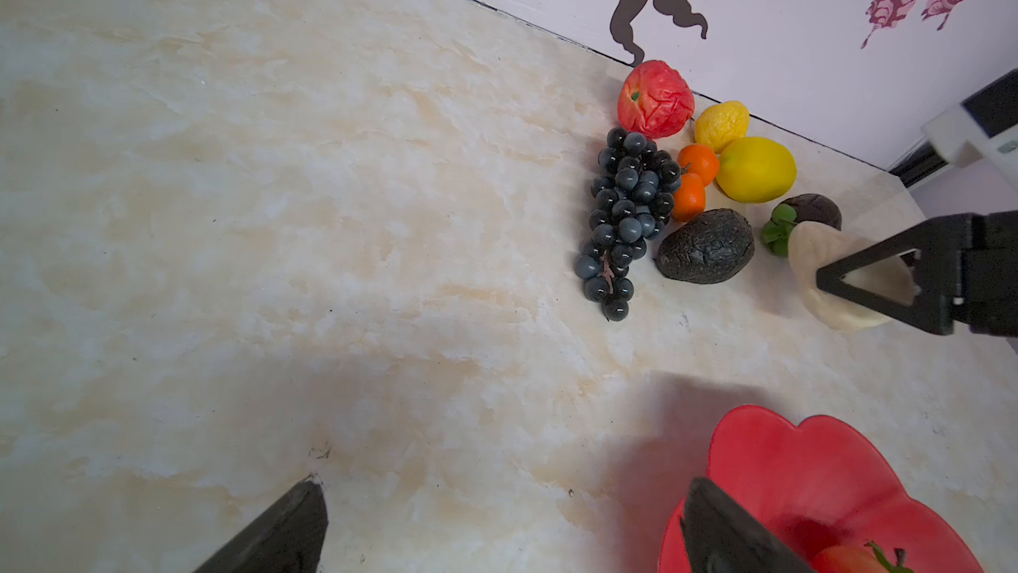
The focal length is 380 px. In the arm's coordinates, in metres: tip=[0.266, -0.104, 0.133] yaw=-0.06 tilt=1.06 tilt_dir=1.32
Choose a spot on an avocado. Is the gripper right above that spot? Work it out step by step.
Avocado: at (707, 250)
Where the gripper would land: (422, 524)
Gap right in the picture ≈ 0.204 m
Gap up in the picture ≈ 0.179 m
Picture right, in the arm's axes = (cos(yaw), sin(yaw)) = (cos(-0.06), sin(-0.06)) = (0.998, -0.060)
Picture up, in the arm's axes = (-sin(yaw), cos(yaw)) = (0.060, 0.998)
Move = gap right × picture right + gap up × picture up = 0.204 × (0.998, -0.060) + 0.179 × (0.060, 0.998) = (0.214, 0.166) m
Goal = tip + move = (0.266, -0.104) + (0.214, 0.166) = (0.480, 0.062) m
Distance to move = √(0.214² + 0.166²) = 0.271 m
Lined up (within 0.02 m)? 0.271 ≥ 0.02, so no
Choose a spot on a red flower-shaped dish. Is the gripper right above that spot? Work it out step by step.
Red flower-shaped dish: at (812, 478)
Where the gripper would land: (422, 524)
Gap right in the picture ≈ 0.256 m
Gap up in the picture ≈ 0.025 m
Picture right, in the arm's axes = (cos(yaw), sin(yaw)) = (cos(-0.06), sin(-0.06)) = (0.998, -0.060)
Picture up, in the arm's axes = (-sin(yaw), cos(yaw)) = (0.060, 0.998)
Move = gap right × picture right + gap up × picture up = 0.256 × (0.998, -0.060) + 0.025 × (0.060, 0.998) = (0.257, 0.010) m
Goal = tip + move = (0.266, -0.104) + (0.257, 0.010) = (0.523, -0.094) m
Distance to move = √(0.257² + 0.010²) = 0.257 m
Lined up (within 0.02 m)? 0.257 ≥ 0.02, so no
